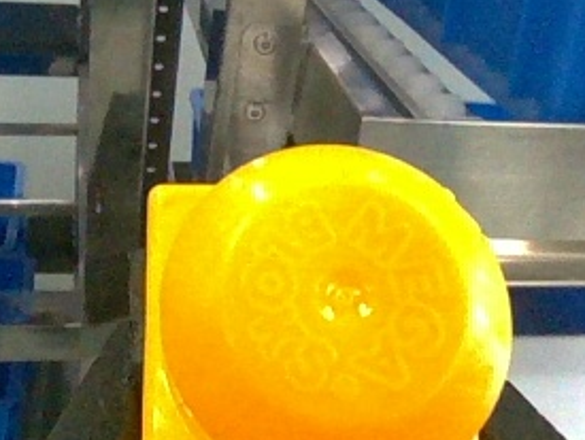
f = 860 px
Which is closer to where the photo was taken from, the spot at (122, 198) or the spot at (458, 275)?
the spot at (458, 275)

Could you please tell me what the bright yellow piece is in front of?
A metal frame

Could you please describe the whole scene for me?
A bright yellow toy brick with a large round stud fills the lower middle of the view, very close to the camera. Behind it are metal frames and rails, with blue plastic-looking surfaces to the left and at the upper right.

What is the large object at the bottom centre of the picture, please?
A yellow toy brick

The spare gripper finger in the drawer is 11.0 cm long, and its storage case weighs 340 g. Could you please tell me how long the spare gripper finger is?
11.0 cm

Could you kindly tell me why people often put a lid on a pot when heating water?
A lid keeps heat and steam in, so the water boils sooner.

